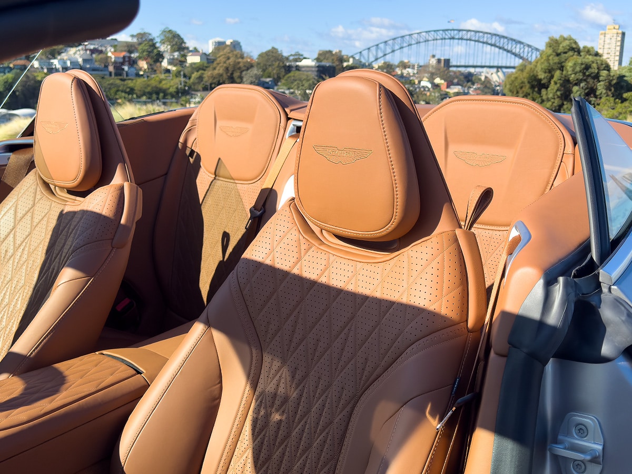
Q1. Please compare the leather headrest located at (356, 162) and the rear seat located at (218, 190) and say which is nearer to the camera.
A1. the leather headrest

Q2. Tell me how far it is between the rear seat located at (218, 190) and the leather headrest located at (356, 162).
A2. 1.08 meters

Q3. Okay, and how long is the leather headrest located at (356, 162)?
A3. 0.27 meters

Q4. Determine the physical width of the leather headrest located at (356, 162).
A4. 0.19 meters

